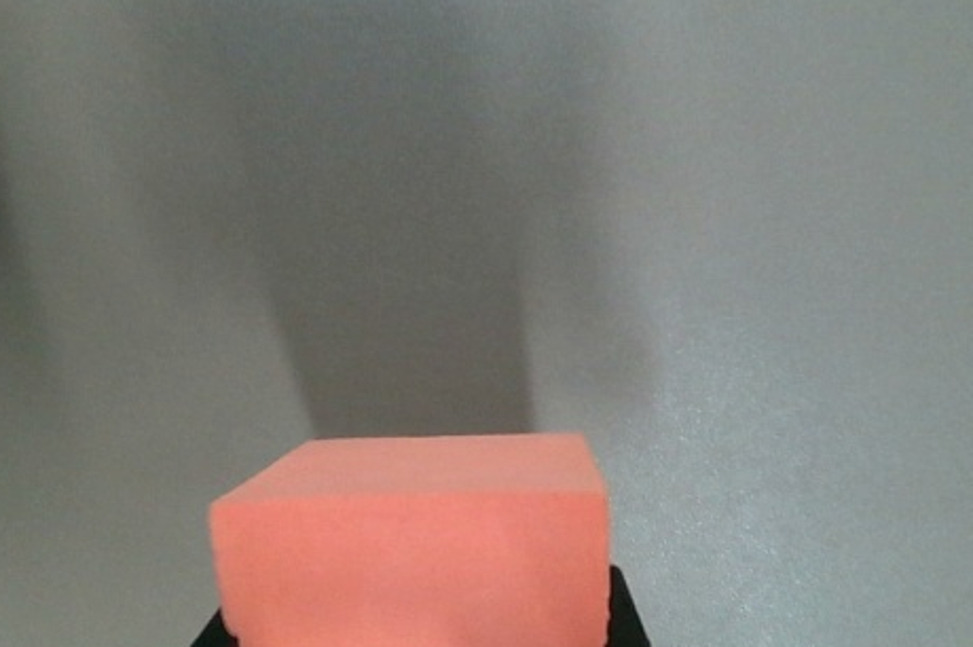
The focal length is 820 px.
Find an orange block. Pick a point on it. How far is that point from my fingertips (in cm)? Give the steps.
Where the fingertips would meet: at (433, 601), depth ~ 16.4 cm
Orange block: at (413, 584), depth ~ 12.1 cm
Ahead = object depth - fingertip depth = 12.1 - 16.4 = -4.3 cm
Right of the fingertips ~ 0.0 cm
Down from the fingertips ~ -1.8 cm
Distance = sqrt(ahead**2 + right**2 + down**2) = sqrt((-4.3)**2 + 0.0**2 + (-1.8)**2) = 4.7 cm
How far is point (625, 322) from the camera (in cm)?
24.1
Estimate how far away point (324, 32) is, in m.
0.241
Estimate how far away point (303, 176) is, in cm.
24.5
